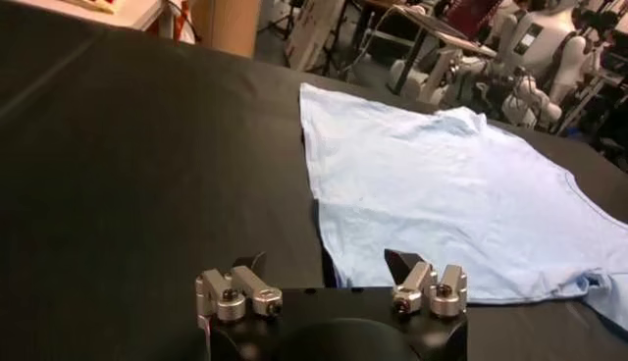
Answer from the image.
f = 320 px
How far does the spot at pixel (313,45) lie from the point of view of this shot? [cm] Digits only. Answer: 247
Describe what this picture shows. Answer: A gripper is held over a dark table where a light blue garment is spread out, with cluttered white equipment behind it.
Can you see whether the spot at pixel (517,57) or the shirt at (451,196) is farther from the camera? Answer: spot at pixel (517,57)
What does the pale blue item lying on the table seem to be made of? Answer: It seems to be made of soft fabric.
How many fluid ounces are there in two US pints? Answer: There are 32 US fluid ounces in two US pints.
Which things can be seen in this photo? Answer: A pale blue garment, a dark covered table, a gripper with metal parts, and white robot-like equipment in the background are in view.
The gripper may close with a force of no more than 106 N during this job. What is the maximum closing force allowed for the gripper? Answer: The maximum closing force allowed is 106 N.
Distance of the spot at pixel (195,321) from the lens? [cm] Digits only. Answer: 24
